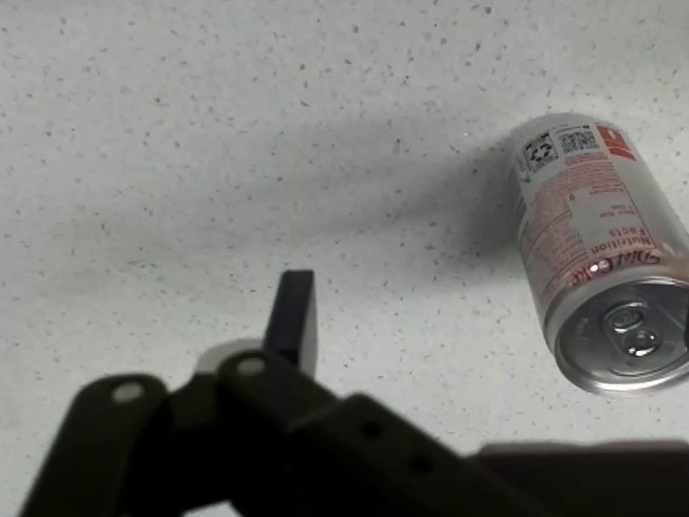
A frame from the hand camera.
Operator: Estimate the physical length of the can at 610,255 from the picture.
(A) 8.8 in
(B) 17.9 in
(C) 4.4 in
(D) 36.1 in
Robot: (C)
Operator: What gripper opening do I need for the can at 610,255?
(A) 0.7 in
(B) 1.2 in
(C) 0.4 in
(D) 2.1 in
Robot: (D)
